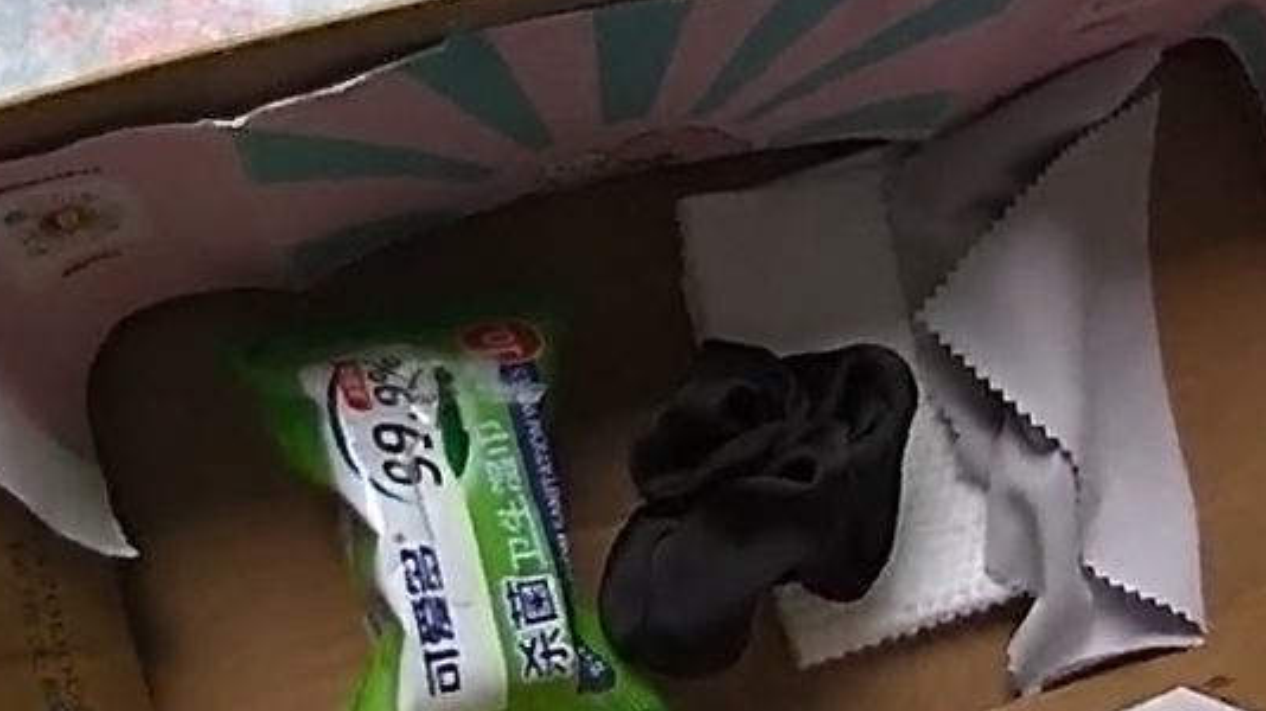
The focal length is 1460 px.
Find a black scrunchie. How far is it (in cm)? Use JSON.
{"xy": [762, 498], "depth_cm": 27.7}
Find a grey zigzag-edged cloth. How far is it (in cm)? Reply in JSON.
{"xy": [1070, 439], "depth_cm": 31.1}
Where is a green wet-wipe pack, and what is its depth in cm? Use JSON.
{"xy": [477, 581], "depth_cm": 26.0}
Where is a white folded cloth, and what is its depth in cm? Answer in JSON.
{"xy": [785, 297], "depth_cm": 32.6}
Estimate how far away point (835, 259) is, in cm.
33.1
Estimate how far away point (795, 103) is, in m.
0.308
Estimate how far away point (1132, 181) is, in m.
0.349
